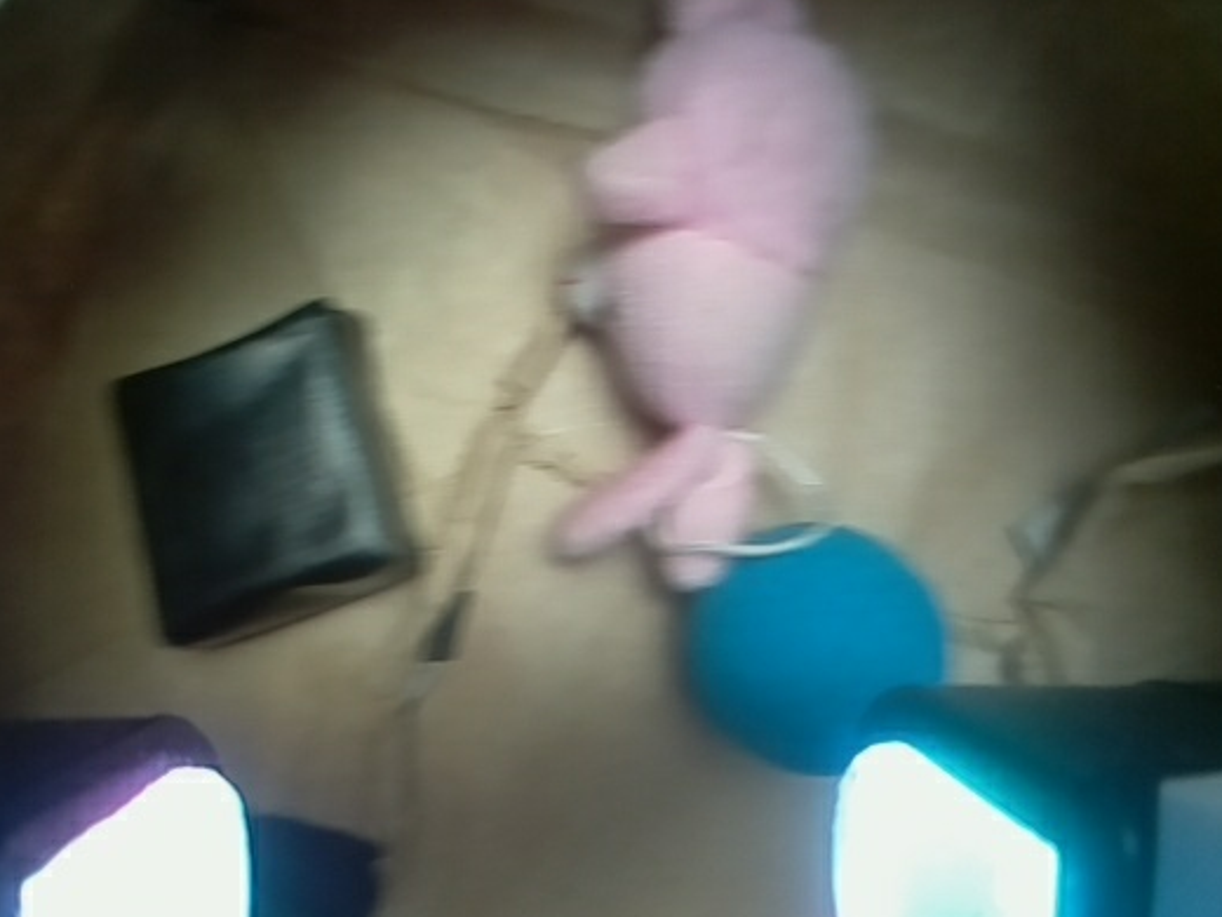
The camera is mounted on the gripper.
### Find the true width of the black box.
1.7 inches

### How far is the pink plush toy seen at x=717, y=271 to the blue ball seen at x=809, y=645?
2.3 inches

